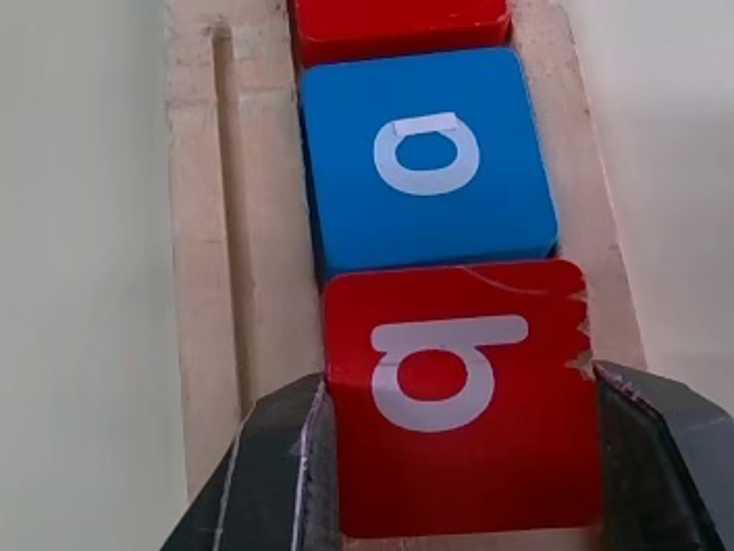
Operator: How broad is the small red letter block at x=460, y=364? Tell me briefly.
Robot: I'd say 0.029 m.
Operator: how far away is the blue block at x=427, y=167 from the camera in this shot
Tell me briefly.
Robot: That's 0.108 m.
